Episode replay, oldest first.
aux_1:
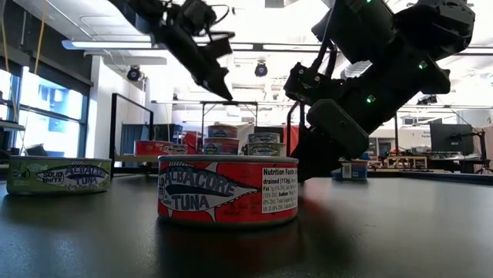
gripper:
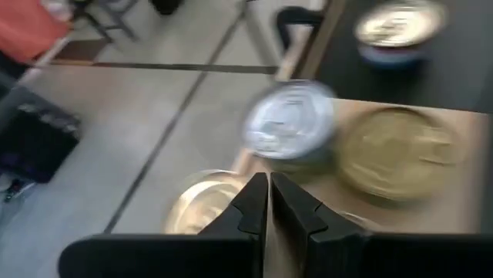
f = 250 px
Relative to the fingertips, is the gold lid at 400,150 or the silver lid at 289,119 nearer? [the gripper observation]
the silver lid
